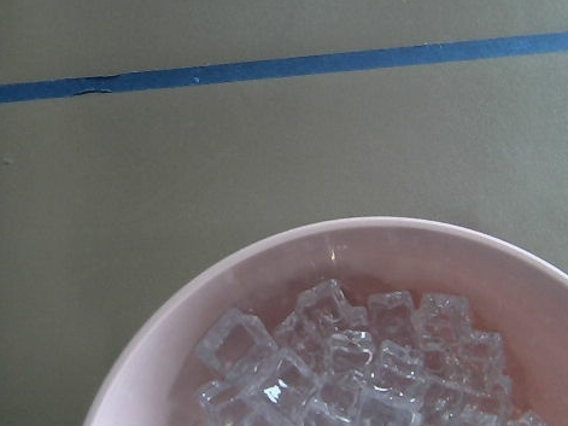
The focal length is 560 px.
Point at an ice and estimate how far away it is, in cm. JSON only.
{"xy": [238, 343], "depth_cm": 23.5}
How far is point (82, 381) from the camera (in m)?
0.278
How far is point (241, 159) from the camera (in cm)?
29.0
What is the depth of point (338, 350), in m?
0.238
